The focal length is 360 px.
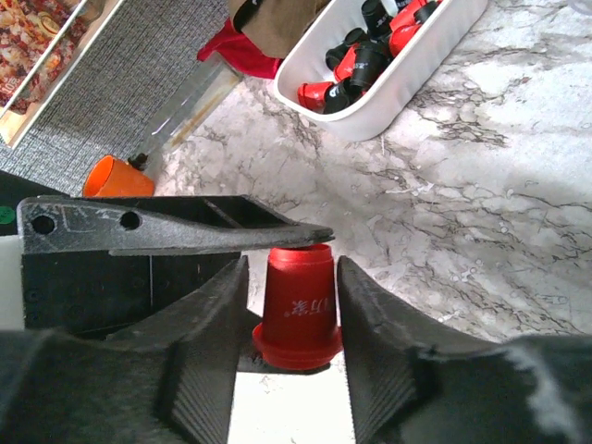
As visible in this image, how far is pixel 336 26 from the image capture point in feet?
1.49

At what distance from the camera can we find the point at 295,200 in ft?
1.42

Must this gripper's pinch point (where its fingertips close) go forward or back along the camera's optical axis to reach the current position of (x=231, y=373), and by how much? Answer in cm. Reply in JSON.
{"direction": "back", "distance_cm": 2.8}

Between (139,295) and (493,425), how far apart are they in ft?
0.54

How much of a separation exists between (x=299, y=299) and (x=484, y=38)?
379 millimetres

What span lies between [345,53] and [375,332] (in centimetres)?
42.8

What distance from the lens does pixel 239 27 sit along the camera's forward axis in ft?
2.01

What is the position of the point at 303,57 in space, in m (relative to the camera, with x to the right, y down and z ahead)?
(0.007, -0.208, 0.454)

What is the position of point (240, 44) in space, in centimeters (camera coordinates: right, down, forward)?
(-10.0, -30.9, 62.3)

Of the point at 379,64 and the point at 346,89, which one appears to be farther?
the point at 346,89

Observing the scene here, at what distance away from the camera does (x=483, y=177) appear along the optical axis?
31.2 centimetres

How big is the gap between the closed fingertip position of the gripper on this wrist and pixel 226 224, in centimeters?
3.2

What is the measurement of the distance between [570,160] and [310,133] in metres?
0.28

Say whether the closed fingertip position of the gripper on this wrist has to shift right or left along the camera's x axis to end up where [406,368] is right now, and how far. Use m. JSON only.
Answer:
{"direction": "right", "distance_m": 0.025}

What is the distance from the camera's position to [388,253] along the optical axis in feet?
1.09

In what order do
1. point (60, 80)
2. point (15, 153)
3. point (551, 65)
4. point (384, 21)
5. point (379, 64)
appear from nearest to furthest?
point (551, 65) → point (379, 64) → point (384, 21) → point (60, 80) → point (15, 153)

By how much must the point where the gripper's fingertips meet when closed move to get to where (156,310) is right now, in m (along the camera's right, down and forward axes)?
(-0.064, 0.024, 0.029)

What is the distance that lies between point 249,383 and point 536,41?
429 mm

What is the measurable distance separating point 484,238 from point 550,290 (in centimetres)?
6.0

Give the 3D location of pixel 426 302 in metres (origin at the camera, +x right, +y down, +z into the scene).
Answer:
(0.105, 0.065, 0.296)

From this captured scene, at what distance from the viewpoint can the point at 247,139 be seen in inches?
21.31

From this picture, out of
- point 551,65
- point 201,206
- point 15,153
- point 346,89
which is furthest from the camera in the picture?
point 15,153

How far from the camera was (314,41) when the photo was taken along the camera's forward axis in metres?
0.45

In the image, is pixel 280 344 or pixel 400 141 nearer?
pixel 280 344

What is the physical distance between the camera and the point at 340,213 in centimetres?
38.5

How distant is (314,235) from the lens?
0.14 meters

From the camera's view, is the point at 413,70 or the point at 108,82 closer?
the point at 413,70
